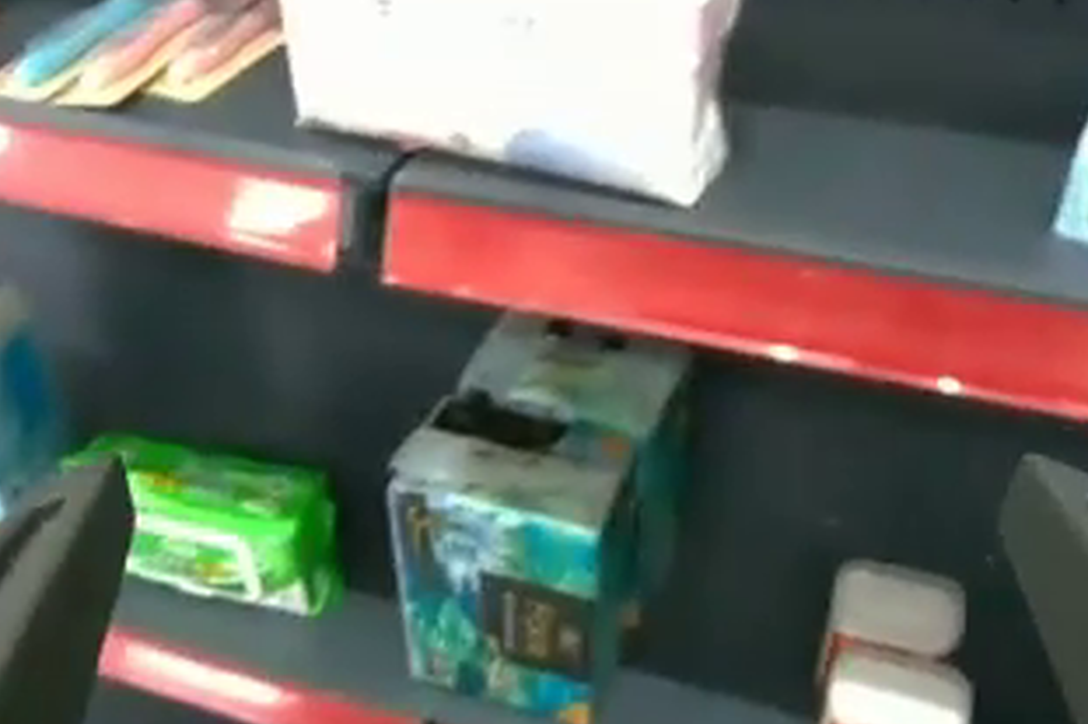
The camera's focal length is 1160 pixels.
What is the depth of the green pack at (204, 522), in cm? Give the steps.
Actual size: about 9.8 cm
Edge pixels: (191, 593), (217, 455)
Size in pixels = sqrt((217 - 191)^2 + (593 - 455)^2) = 140 px
Distance = focal length * actual size / size in pixels = 1160 * 9.8 / 140 = 81.2 cm
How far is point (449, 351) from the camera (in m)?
0.816
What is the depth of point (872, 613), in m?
0.742
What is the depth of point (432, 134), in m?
0.511
